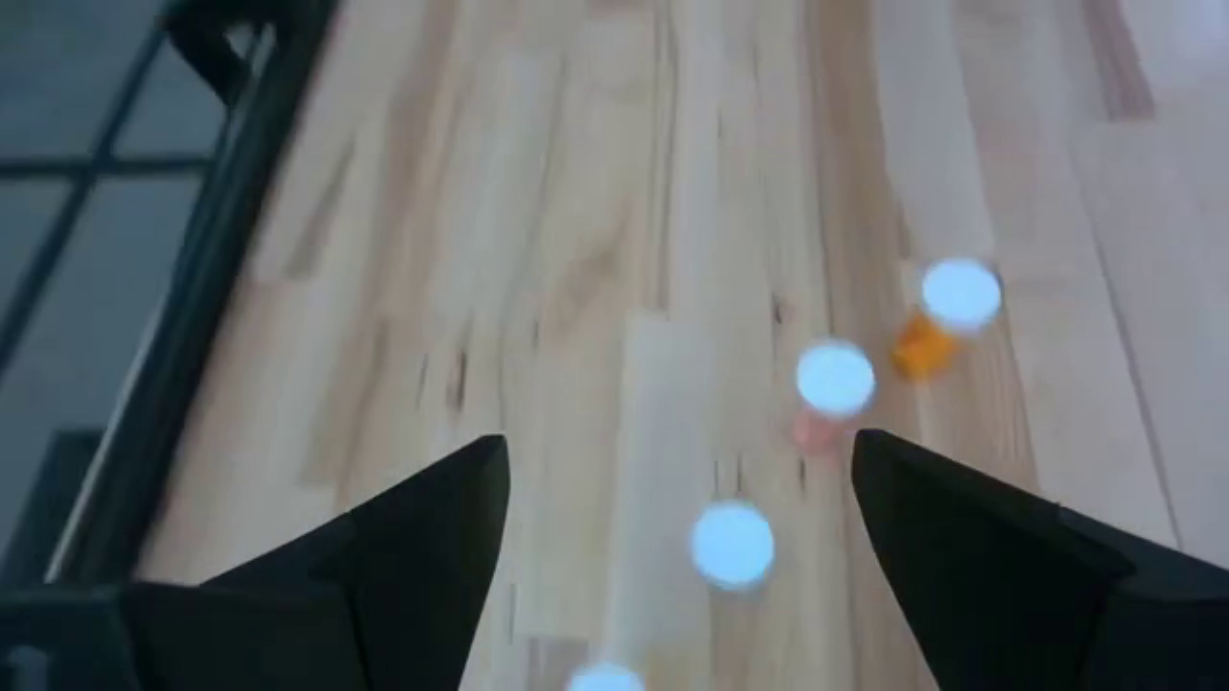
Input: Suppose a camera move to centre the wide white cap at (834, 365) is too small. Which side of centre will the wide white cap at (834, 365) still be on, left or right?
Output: right
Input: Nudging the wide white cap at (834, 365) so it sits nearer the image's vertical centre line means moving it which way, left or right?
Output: left
